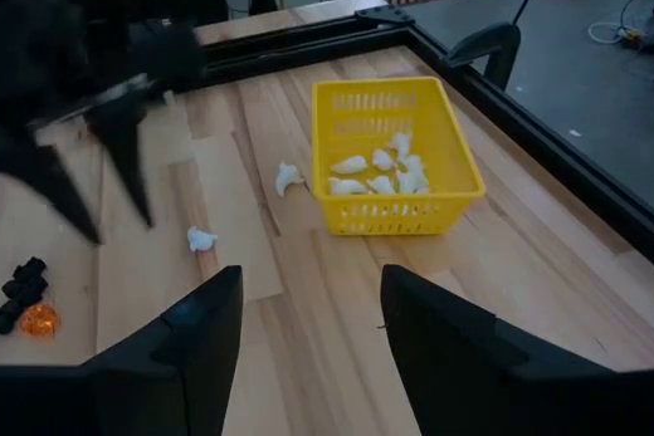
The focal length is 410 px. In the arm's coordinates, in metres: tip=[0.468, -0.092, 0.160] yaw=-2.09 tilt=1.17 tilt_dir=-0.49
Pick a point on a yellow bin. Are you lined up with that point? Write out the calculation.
Yellow bin: at (394, 153)
Going straight down, the gripper lands: below the picture
Offset right in the picture ≈ 0.090 m
Offset up in the picture ≈ 0.242 m
Picture right, in the arm's axes = (cos(yaw), sin(yaw)) = (cos(-2.09), sin(-2.09)) = (-0.496, -0.868)
Picture up, in the arm's axes = (-sin(yaw), cos(yaw)) = (0.868, -0.496)
Move = offset right · picture right + offset up · picture up = 0.090 · (-0.496, -0.868) + 0.242 · (0.868, -0.496) = (0.165, -0.198) m
New position = tip + move = (0.468, -0.092) + (0.165, -0.198) = (0.633, -0.290) m
Length of the move = √(0.165² + (-0.198)²) = 0.258 m
Lined up (within 0.02 m)? 0.258 ≥ 0.02, so no
